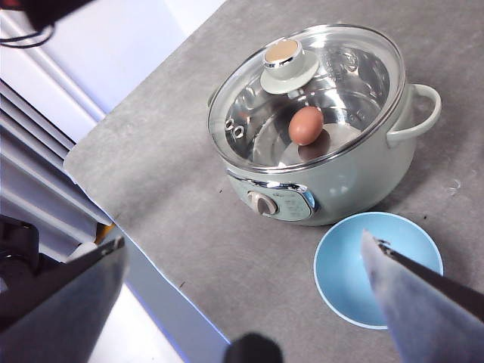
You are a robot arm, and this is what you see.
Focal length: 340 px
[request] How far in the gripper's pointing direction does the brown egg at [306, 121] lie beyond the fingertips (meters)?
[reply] Roughly 0.324m.
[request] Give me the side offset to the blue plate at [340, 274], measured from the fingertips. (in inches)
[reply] Right 4.1in.
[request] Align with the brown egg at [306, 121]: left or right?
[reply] Right.
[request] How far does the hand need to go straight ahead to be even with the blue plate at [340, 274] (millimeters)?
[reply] Roughly 202mm.
